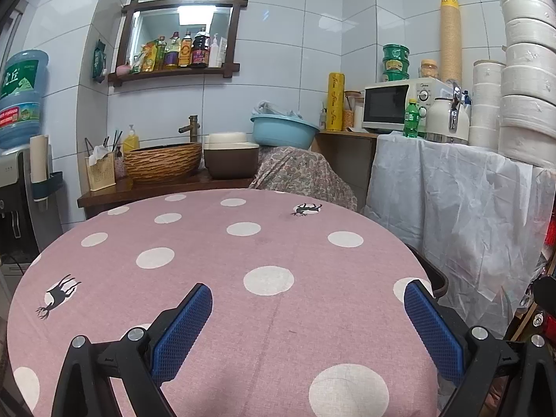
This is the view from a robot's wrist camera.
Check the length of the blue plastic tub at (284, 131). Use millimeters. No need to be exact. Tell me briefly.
Approximately 306 mm.
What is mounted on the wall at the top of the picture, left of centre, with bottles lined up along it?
It is a mirror with a dark wooden frame and a small shelf.
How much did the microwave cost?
The photo can't tell me what the microwave cost.
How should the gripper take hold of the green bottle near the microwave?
Close gently around the middle of its body and lift it straight up, so it isn't squeezed or knocked over.
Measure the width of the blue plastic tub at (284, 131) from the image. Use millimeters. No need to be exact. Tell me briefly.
Approximately 141 mm.
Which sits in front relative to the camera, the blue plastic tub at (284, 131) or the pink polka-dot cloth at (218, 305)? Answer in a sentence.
It looks like the pink polka-dot cloth is nearer.
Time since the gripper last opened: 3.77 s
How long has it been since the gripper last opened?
3.77 s
